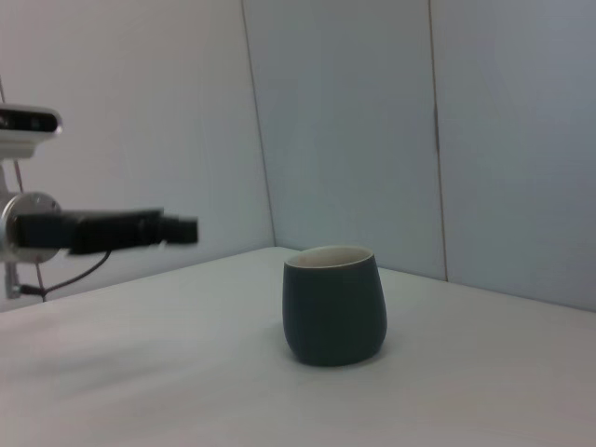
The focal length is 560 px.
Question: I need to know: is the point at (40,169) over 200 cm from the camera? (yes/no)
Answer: no

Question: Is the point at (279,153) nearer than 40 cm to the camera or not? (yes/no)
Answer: no

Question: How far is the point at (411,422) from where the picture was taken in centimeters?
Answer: 38.3

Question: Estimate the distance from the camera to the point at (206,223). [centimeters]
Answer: 93.6

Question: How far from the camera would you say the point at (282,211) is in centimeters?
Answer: 95.7

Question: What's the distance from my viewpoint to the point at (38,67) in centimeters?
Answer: 77.9

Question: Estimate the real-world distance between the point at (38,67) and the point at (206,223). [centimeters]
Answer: 33.3

